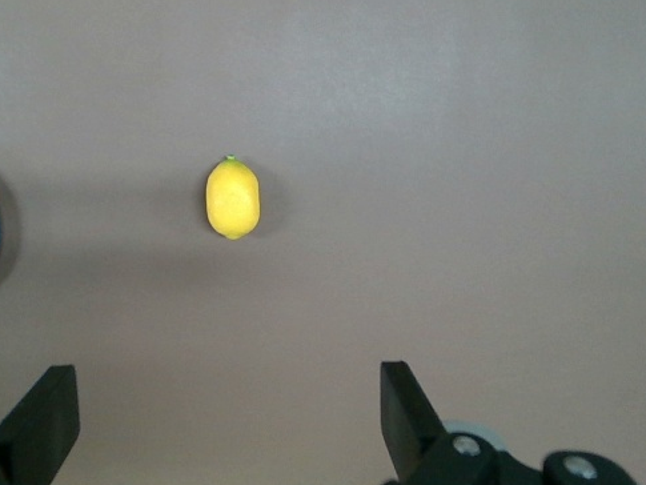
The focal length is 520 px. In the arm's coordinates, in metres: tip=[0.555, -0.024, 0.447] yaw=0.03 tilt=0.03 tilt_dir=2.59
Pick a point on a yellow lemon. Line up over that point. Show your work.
Yellow lemon: at (232, 199)
Where the gripper would land: (259, 200)
Gap right in the picture ≈ -0.028 m
Gap up in the picture ≈ 0.004 m
Picture right, in the arm's axes = (cos(yaw), sin(yaw)) = (cos(0.03), sin(0.03)) = (1.000, 0.030)
Picture up, in the arm's axes = (-sin(yaw), cos(yaw)) = (-0.030, 1.000)
Move = gap right × picture right + gap up × picture up = -0.028 × (1.000, 0.030) + 0.004 × (-0.030, 1.000) = (-0.028, 0.003) m
Goal = tip + move = (0.555, -0.024) + (-0.028, 0.003) = (0.527, -0.021) m
Distance to move = √((-0.028)² + 0.003²) = 0.028 m
Lined up to begin with (within 0.02 m)? 0.028 ≥ 0.02, so no
